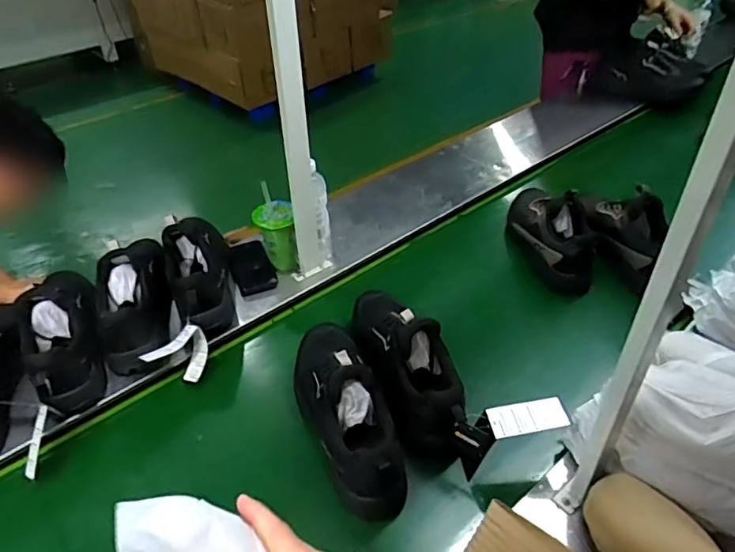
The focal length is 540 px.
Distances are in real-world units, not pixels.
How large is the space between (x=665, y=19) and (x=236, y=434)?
1737 mm

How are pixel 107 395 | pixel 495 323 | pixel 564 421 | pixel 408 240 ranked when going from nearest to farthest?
pixel 564 421 → pixel 107 395 → pixel 495 323 → pixel 408 240

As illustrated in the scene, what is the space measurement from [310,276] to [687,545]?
30.53 inches

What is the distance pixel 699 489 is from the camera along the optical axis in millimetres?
650

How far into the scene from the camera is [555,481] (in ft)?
2.783

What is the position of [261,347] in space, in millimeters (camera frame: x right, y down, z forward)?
(-202, 136, 1032)

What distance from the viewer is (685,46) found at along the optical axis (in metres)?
1.741

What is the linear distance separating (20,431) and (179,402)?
275 millimetres

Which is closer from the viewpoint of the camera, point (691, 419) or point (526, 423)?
point (691, 419)

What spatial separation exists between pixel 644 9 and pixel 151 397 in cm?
177.1

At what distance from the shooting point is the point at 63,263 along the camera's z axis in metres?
2.345

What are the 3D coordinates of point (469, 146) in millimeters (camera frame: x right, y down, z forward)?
(286, -363, 1525)

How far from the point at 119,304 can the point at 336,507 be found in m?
0.518

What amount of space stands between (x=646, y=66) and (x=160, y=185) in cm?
219.4

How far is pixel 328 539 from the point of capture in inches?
30.58

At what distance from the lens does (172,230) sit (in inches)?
39.68

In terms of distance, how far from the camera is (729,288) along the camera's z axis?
3.033ft

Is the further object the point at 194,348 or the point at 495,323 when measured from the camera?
the point at 495,323

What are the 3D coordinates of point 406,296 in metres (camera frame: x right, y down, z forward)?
(0.082, 0.042, 1.136)

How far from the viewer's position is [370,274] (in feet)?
3.909

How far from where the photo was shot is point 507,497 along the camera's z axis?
859 millimetres

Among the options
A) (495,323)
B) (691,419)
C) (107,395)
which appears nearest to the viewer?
(691,419)

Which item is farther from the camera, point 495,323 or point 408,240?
point 408,240
